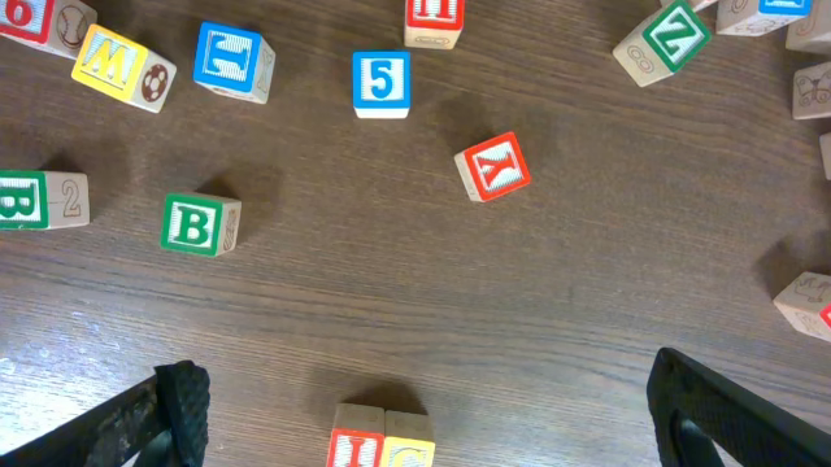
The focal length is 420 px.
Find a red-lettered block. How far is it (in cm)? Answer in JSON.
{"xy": [491, 162], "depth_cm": 22.9}
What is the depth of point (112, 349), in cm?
25.6
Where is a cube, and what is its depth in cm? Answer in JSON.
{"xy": [200, 226], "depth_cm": 22.3}
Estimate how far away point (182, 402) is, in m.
0.083
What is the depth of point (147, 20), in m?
0.239
